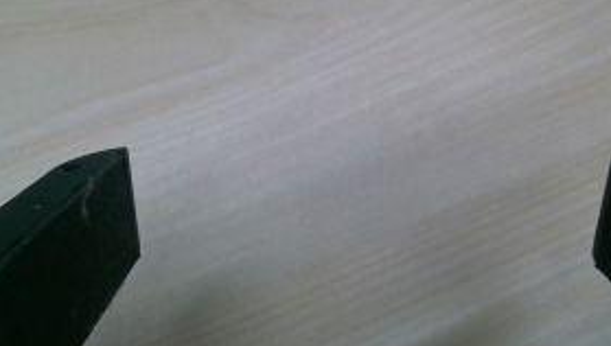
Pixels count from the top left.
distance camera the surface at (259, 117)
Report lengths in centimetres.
~14 cm.
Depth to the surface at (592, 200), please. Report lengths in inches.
~5 in.
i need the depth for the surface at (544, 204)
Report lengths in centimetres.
~13 cm.
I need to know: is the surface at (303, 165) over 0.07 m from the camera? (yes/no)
Yes.
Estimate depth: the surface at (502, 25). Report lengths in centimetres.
~15 cm.
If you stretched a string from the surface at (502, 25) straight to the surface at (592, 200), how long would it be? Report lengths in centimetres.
~6 cm.
